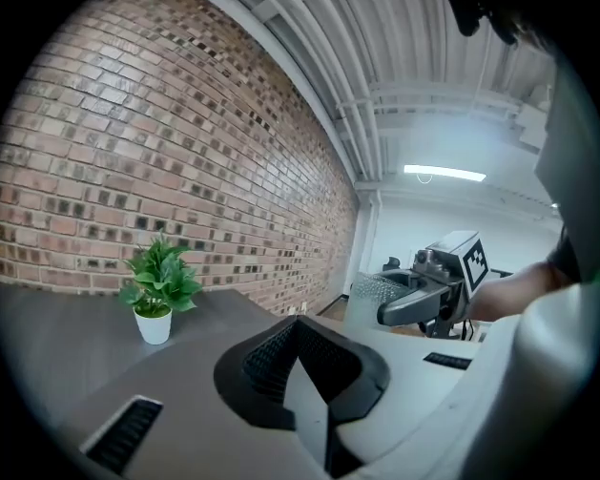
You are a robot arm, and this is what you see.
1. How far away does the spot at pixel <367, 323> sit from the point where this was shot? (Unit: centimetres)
14.1 centimetres or so.
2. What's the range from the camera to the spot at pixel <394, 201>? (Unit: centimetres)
Approximately 279.0 centimetres.
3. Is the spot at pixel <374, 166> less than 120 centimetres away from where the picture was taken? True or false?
false
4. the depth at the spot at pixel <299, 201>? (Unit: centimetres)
About 119.5 centimetres from the camera.
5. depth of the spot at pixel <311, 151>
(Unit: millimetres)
Its depth is about 1218 millimetres.
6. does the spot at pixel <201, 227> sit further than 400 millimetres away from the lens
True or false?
true
